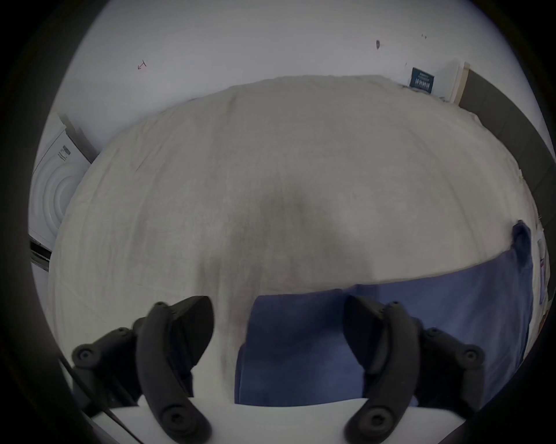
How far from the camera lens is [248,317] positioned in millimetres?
107

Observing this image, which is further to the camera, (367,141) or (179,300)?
(367,141)

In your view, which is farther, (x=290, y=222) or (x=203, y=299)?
(x=290, y=222)

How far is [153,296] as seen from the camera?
0.120m

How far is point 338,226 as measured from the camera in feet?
0.442

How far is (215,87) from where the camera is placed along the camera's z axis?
492 millimetres

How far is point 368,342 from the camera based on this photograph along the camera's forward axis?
61mm

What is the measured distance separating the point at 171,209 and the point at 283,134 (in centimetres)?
17.8

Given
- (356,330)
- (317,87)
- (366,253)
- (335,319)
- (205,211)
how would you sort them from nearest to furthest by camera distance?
(356,330) → (335,319) → (366,253) → (205,211) → (317,87)

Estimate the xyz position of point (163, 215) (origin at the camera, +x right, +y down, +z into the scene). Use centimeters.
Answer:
(-13.6, -0.8, 16.4)

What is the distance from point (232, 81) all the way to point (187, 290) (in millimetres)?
732

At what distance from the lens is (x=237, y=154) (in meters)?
0.199

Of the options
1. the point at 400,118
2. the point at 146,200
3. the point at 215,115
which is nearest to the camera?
the point at 146,200

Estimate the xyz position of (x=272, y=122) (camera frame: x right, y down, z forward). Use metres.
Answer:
(-0.010, -0.162, 0.234)

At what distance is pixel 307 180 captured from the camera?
0.162 metres

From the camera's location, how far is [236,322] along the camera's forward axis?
10.6cm

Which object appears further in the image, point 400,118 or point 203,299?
point 400,118

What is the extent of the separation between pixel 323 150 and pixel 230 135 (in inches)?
5.79

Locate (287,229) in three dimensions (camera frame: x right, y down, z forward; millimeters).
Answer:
(8, 6, 139)

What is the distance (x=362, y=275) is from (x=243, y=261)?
9.5 centimetres

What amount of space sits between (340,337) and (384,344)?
5.3cm

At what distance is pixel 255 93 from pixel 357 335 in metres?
0.494

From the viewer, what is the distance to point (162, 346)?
0.129ft
